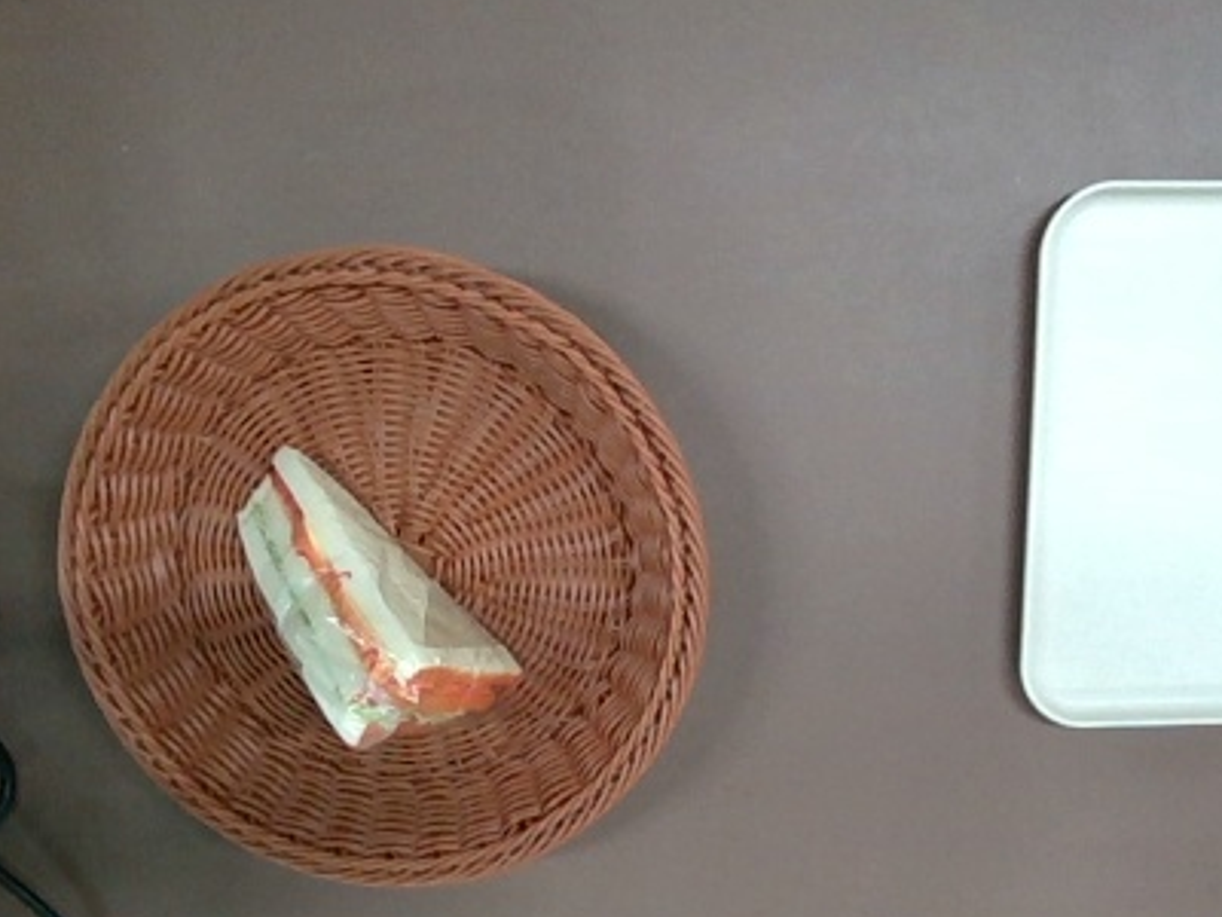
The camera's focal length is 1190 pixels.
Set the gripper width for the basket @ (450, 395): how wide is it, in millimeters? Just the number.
287
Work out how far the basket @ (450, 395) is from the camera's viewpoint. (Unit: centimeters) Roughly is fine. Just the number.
56
